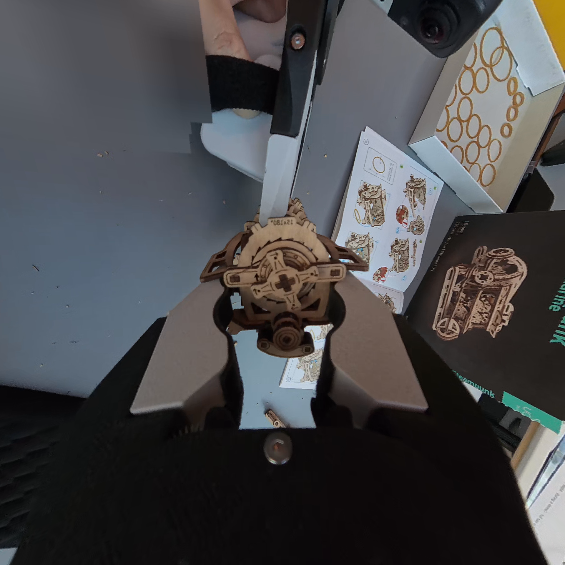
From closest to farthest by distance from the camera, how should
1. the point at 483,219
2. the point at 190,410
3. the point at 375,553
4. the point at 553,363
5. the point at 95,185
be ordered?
the point at 375,553, the point at 190,410, the point at 95,185, the point at 553,363, the point at 483,219

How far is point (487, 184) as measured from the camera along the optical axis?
1.124 feet

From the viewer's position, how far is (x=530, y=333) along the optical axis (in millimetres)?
219

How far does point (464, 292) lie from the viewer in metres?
0.281

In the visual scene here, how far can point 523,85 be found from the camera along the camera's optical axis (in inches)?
12.88

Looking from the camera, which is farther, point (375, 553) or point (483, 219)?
point (483, 219)

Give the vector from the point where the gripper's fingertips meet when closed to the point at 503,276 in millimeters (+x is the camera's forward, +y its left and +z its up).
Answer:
(102, -240, -7)

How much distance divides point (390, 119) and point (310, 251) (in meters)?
0.253

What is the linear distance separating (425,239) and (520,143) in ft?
0.661

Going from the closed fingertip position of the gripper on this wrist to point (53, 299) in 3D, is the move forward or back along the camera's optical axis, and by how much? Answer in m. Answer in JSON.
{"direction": "forward", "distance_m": 0.029}

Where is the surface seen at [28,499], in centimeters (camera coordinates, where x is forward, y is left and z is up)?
(18.7, 20.1, -17.2)

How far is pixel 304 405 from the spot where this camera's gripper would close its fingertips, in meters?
0.229

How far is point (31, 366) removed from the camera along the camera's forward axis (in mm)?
186

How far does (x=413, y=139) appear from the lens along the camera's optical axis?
270 millimetres

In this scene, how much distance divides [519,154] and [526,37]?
5.05 inches

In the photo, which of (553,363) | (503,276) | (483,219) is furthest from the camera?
(483,219)

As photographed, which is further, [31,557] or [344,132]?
[344,132]

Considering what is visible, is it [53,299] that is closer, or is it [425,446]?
[425,446]

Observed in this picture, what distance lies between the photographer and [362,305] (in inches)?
3.81

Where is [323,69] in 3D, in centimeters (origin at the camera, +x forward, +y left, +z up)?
(15.0, -2.6, 13.5)

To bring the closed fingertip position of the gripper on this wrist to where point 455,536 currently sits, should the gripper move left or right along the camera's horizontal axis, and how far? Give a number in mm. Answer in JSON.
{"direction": "right", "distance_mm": 30}

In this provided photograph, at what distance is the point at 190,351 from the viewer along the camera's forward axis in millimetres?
77

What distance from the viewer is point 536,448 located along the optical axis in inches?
10.57

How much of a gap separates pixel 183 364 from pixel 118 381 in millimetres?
18

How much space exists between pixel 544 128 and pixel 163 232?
0.490 meters

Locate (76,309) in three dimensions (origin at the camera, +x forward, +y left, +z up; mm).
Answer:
(189, 164, -21)

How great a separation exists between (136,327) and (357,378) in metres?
0.206
